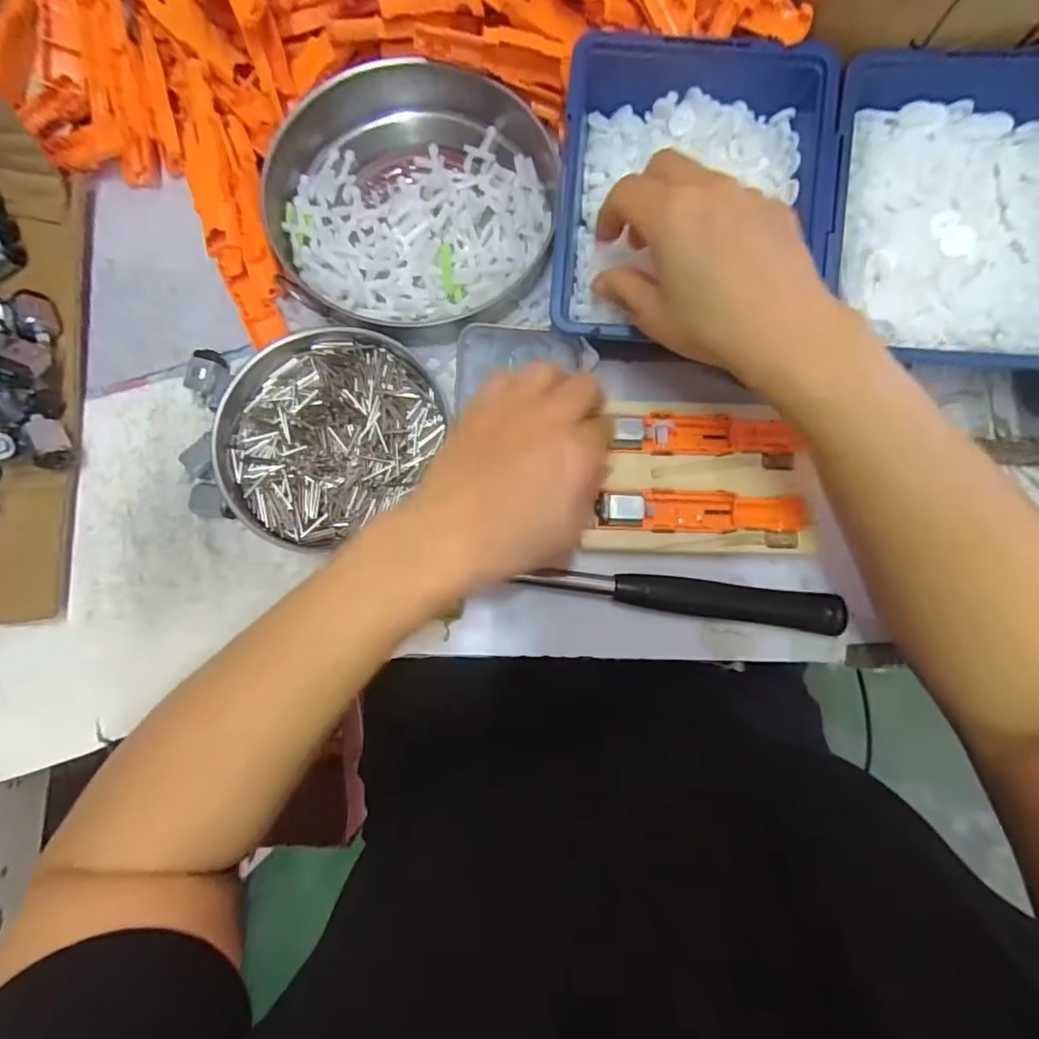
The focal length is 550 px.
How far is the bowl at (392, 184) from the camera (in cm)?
35.9
